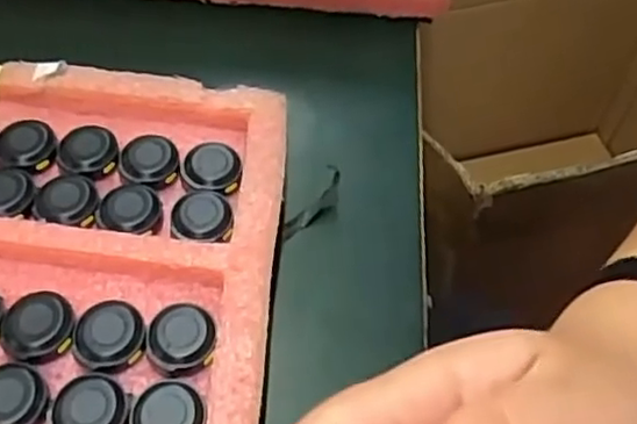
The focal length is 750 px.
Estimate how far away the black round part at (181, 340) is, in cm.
32.0
